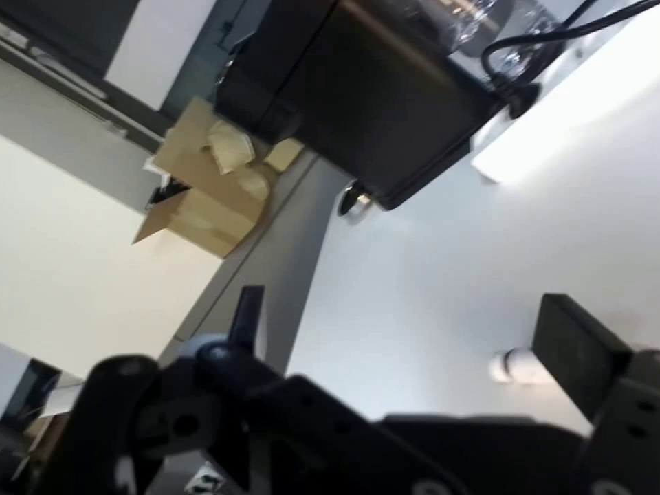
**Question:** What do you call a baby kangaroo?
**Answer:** A joey.

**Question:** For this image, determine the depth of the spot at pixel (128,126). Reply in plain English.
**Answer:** The camera is separated from the spot at pixel (128,126) by 2.37 meters.

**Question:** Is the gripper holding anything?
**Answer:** Nothing that can be clearly seen.

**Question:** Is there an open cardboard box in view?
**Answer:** Yes, there is an open cardboard box in the background.

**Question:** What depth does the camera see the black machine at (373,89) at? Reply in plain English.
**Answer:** In camera coordinates, the black machine at (373,89) has a depth of 0.62 meters.

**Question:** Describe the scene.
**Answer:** A tilted view from a black gripper shows a white tabletop with a large black boxy object and a black cable on it. A small white cylindrical object lies near the gripper's right finger. An open cardboard box sits in the background.

